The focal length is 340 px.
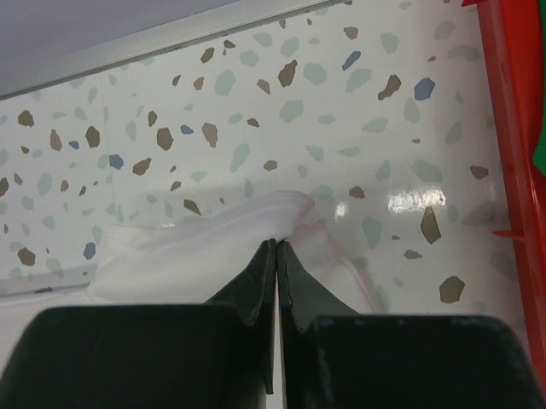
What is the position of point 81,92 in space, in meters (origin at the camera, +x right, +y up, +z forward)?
(-0.174, 0.103, 0.291)

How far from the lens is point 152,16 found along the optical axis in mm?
261

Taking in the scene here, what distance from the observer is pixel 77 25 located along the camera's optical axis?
26.7 centimetres

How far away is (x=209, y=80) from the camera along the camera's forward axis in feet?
0.858

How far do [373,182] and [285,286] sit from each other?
0.518ft

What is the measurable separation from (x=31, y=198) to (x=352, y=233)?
289 millimetres

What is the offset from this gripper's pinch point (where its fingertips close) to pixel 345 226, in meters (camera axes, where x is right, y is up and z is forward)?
(0.047, 0.006, 0.088)

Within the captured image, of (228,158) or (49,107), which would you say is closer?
(228,158)

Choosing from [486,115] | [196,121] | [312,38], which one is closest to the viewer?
[486,115]

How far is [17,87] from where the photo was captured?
0.308 m

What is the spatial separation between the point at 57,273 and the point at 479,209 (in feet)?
1.128

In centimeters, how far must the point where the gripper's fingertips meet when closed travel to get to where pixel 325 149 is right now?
11.5

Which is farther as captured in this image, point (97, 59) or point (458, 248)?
point (97, 59)

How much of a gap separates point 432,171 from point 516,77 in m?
0.084

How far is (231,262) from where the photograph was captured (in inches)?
9.83

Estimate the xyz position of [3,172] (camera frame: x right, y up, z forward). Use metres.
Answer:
(-0.260, 0.035, 0.312)

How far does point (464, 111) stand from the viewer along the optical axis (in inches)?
8.60

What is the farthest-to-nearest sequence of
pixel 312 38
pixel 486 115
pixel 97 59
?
pixel 97 59 > pixel 312 38 > pixel 486 115

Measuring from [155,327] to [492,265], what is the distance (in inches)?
9.34

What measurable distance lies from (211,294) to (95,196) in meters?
0.134

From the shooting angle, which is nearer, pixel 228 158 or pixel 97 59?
pixel 228 158

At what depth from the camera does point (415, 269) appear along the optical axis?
0.741 ft

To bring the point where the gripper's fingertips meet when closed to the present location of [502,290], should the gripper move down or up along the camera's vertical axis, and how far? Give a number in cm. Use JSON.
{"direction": "down", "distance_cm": 3.4}

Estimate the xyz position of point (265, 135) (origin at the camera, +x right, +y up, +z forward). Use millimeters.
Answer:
(-11, 56, 251)

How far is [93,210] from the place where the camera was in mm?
288

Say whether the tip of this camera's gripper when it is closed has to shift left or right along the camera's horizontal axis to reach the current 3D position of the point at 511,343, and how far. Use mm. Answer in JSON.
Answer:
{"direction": "right", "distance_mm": 24}

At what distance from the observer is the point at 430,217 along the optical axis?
8.81 inches
